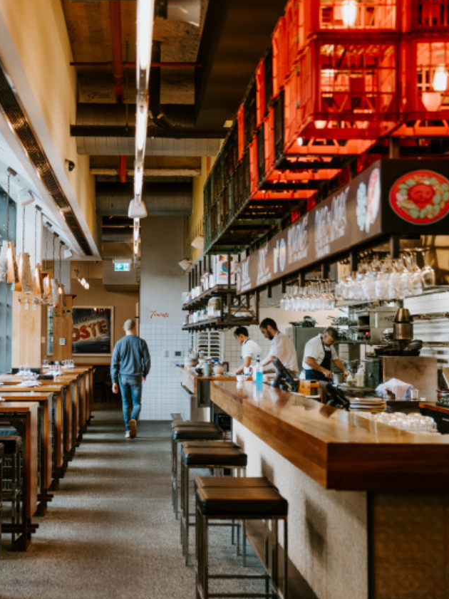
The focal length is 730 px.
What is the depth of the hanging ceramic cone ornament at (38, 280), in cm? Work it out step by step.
Edges: (39, 263), (40, 297)
Actual span ~ 40.0 cm
Span in pixels = sqrt((40 - 39)**2 + (297 - 263)**2) = 34 px
Depth = focal length * actual span / span in pixels = 730 * 40.0 / 34 = 858.8 cm
